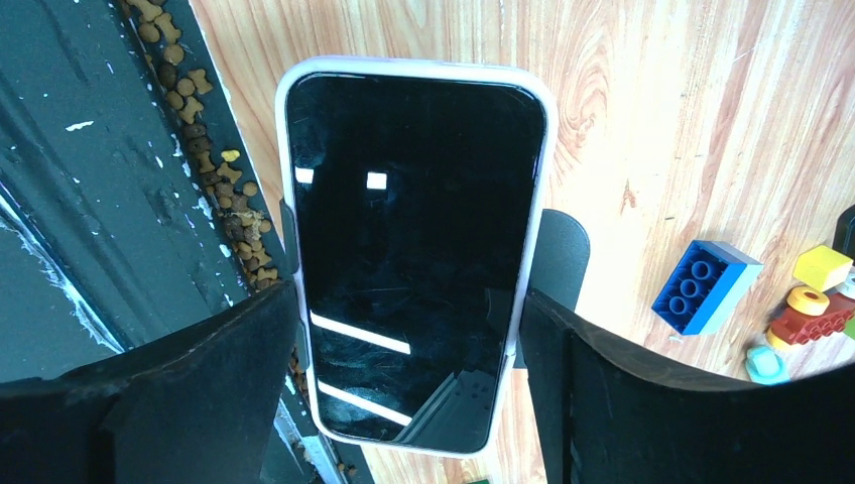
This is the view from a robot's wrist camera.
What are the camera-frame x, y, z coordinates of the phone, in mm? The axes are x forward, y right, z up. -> 113, -2, 26
